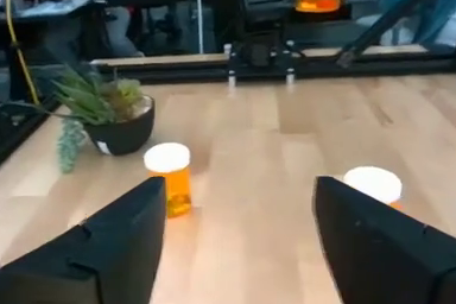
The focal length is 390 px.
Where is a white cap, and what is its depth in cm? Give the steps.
Position in the image: (168, 156)
Edge pixels: (144, 157), (189, 157)
Size in pixels = 189 − 144 = 45 px
Real size ≈ 4.5 cm
Distance = focal length × real size / size in pixels = 390 × 4.5 / 45 = 39.0 cm
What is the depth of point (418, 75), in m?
0.679
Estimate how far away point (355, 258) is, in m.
0.091
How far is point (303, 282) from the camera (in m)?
0.315
